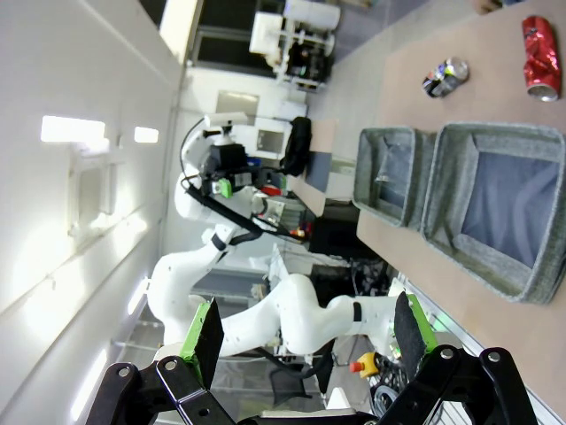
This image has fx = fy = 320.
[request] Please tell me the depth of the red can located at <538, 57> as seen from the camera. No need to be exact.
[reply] 0.3 metres.
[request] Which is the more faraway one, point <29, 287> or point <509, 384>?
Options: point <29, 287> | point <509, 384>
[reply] point <29, 287>
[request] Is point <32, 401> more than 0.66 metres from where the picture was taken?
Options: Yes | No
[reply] Yes
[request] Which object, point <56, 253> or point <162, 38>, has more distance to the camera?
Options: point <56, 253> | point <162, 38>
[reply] point <162, 38>
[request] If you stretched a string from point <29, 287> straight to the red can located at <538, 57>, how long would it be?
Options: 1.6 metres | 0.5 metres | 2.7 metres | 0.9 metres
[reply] 2.7 metres
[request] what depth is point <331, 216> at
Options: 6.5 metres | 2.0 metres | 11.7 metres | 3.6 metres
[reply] 2.0 metres
